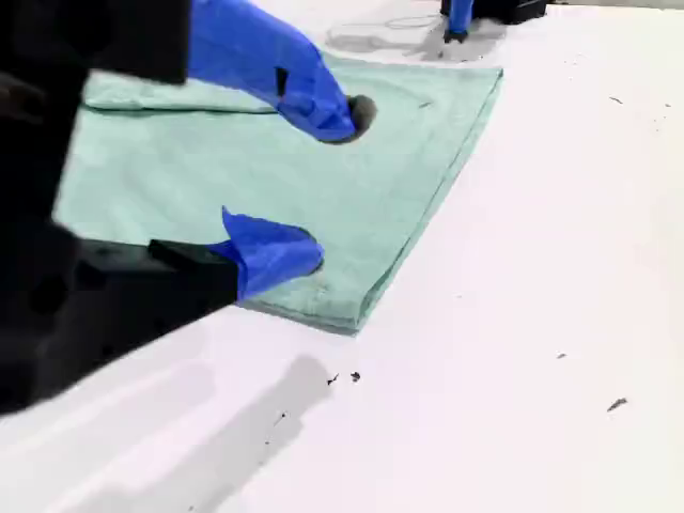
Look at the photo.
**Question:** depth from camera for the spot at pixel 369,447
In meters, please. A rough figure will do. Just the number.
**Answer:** 0.09

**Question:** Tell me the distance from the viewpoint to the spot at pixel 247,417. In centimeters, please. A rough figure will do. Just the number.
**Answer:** 9

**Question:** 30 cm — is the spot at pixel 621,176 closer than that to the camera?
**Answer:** yes

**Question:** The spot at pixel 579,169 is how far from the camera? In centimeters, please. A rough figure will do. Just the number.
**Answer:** 16

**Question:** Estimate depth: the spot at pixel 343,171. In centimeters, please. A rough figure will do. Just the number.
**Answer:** 16

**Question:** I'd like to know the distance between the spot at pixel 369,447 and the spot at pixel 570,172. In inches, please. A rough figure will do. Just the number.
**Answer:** 5

